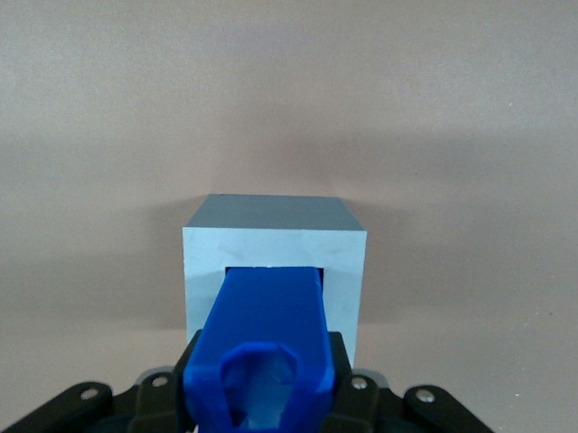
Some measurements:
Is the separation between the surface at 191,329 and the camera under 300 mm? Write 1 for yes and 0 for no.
1

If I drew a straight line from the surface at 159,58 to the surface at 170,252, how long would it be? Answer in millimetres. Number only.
129

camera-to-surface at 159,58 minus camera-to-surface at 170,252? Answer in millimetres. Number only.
-35

